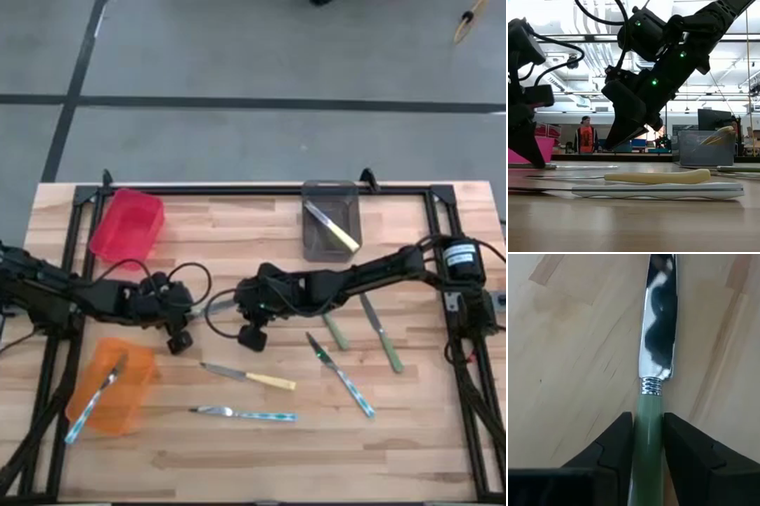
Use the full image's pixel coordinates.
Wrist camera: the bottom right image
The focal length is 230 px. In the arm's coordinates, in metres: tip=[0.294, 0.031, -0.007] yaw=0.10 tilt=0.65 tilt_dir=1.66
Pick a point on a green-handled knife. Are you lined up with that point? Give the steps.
Green-handled knife: at (648, 450)
Where the gripper would land, going straight down: (648, 421)
Offset right in the image ≈ -0.001 m
Offset up in the image ≈ -0.013 m
Image right, in the arm's axes = (cos(yaw), sin(yaw)) = (cos(0.10), sin(0.10)) = (0.995, 0.100)
Image up, in the arm's axes = (-sin(yaw), cos(yaw)) = (-0.100, 0.995)
Move = offset right × image right + offset up × image up = -0.001 × (0.995, 0.100) + (-0.013) × (-0.100, 0.995) = (0.000, -0.013) m
New position = tip + move = (0.294, 0.031) + (0.000, -0.013) = (0.294, 0.018) m
Length of the move = √(0.000² + (-0.013)²) = 0.013 m
Lined up (within 0.02 m)? 0.013 < 0.02, so yes
